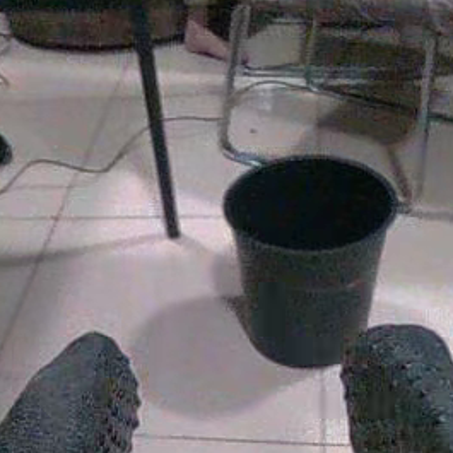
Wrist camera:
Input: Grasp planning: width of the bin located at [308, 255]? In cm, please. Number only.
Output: 19.7
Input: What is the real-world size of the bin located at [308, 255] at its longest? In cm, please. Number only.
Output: 31.0
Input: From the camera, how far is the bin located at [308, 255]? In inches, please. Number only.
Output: 34.2
